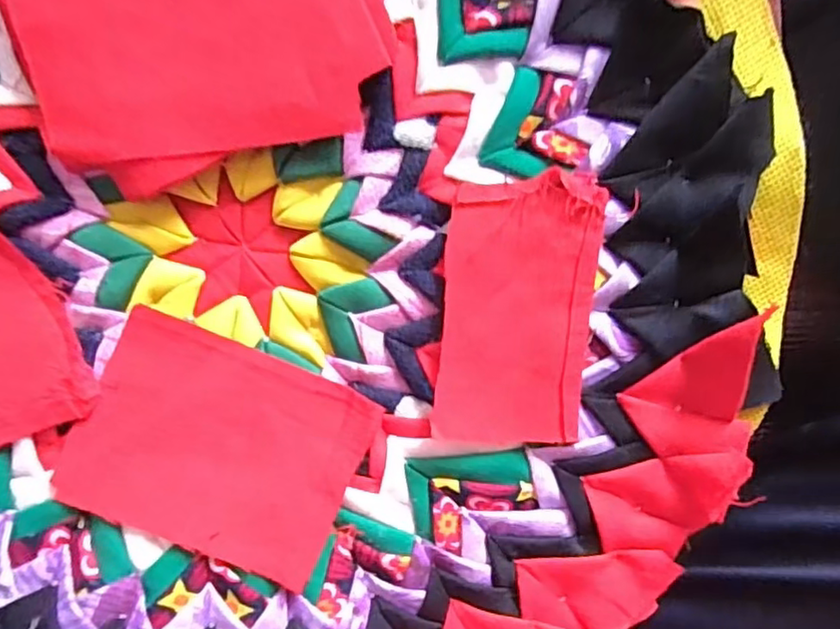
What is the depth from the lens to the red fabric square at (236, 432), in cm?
16.7
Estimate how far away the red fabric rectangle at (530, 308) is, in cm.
16.7
